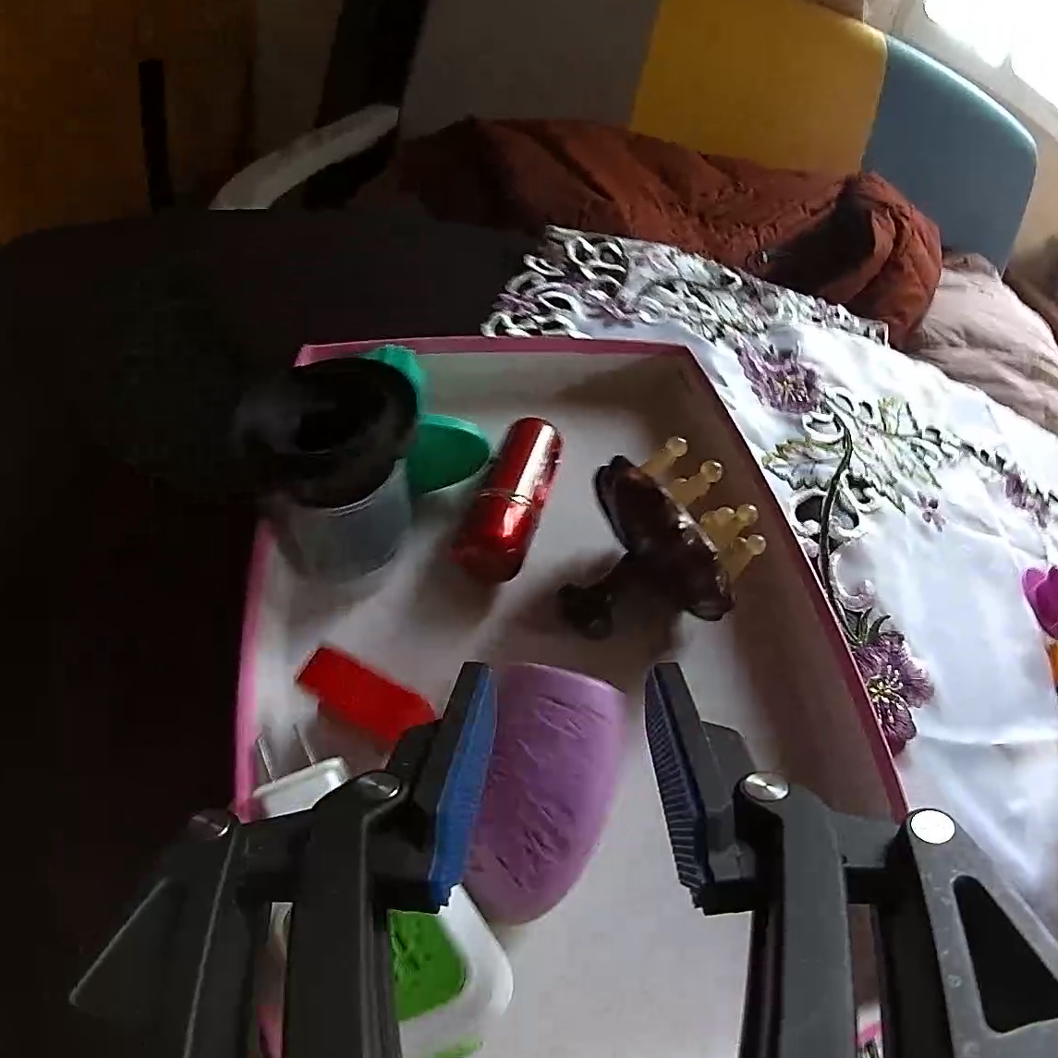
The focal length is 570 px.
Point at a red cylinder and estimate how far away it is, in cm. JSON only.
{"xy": [509, 498], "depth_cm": 20.1}
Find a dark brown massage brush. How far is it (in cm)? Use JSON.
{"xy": [664, 529], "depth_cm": 16.5}
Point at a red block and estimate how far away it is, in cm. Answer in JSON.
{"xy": [361, 696], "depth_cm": 13.9}
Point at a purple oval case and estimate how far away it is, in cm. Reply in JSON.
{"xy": [549, 791], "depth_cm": 12.1}
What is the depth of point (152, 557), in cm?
18.4
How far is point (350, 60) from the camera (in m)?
0.699
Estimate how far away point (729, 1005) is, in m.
0.123
